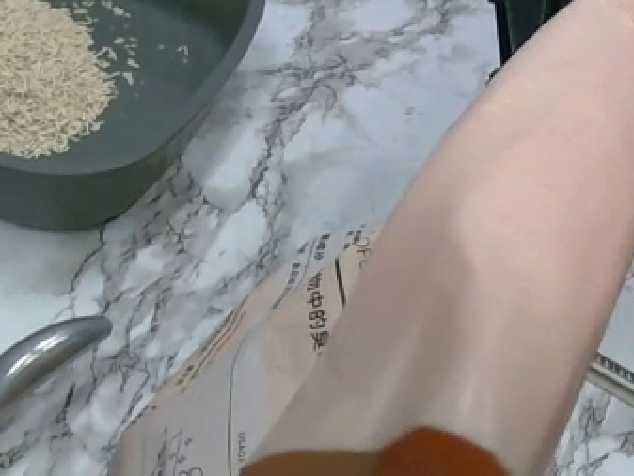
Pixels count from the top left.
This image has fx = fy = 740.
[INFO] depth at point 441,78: 60.1 centimetres
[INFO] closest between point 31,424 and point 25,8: point 31,424
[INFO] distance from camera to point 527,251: 7.4 centimetres
